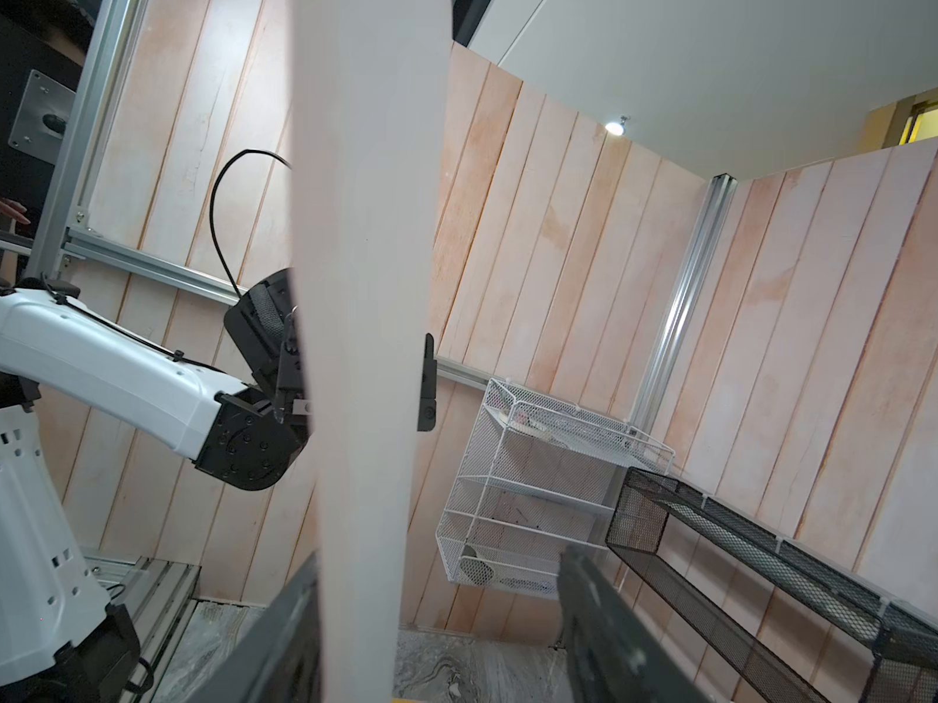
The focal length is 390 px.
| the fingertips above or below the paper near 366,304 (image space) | Below. |
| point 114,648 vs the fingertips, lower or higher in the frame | Lower. |
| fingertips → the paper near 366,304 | 0.073 m. |
